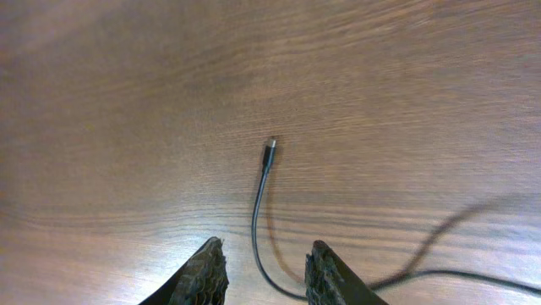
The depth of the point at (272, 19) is 24 centimeters.
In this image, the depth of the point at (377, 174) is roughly 22 centimeters.
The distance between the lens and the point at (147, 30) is 30 centimeters.
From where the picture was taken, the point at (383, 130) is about 21 centimeters away.
